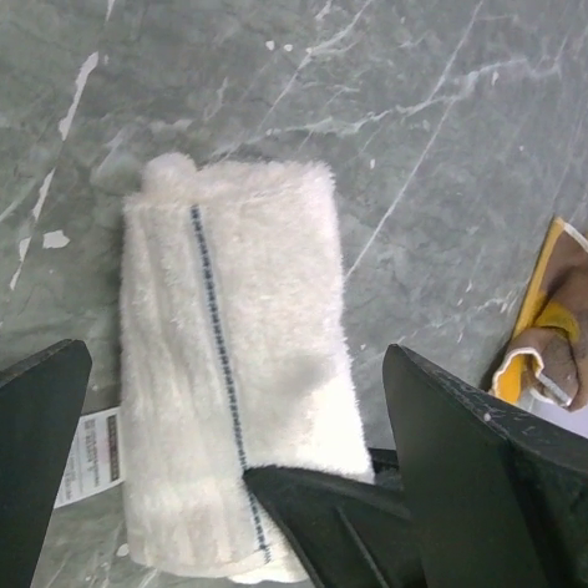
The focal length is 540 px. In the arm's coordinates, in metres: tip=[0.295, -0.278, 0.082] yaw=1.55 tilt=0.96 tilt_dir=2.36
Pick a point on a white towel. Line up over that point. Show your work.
White towel: pixel (236, 376)
Going straight down, the gripper lands at: (148, 322)
Gap right in the image ≈ 0.020 m
Gap up in the image ≈ -0.020 m
Image right, in the arm's axes = (cos(yaw), sin(yaw)) = (cos(1.55), sin(1.55)) = (0.021, 1.000)
Image up, in the arm's axes = (-sin(yaw), cos(yaw)) = (-1.000, 0.021)
Move = gap right × image right + gap up × image up = 0.020 × (0.021, 1.000) + (-0.020) × (-1.000, 0.021) = (0.020, 0.020) m
Goal = tip + move = (0.295, -0.278) + (0.020, 0.020) = (0.315, -0.258) m
Length of the move = √(0.020² + 0.020²) = 0.028 m
Lined up to begin with (within 0.02 m)? 0.028 ≥ 0.02, so no
